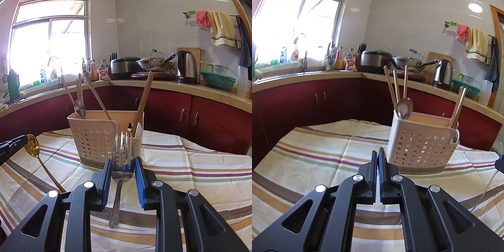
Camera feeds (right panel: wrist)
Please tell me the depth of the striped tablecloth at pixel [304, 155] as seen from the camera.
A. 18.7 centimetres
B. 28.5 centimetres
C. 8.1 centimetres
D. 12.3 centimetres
B.
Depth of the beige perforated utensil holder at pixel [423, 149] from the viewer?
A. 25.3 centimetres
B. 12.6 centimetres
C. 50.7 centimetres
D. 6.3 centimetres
A.
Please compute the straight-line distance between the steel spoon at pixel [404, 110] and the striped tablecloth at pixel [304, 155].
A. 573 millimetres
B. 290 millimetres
B.
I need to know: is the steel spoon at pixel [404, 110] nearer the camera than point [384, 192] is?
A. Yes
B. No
B.
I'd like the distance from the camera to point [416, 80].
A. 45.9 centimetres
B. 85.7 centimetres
B.
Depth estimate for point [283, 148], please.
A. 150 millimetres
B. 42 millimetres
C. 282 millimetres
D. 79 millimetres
C.
